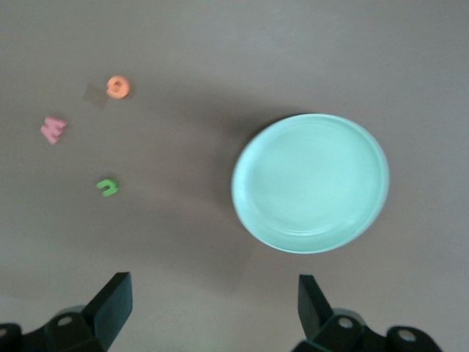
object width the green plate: 202 millimetres
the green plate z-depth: 388 millimetres
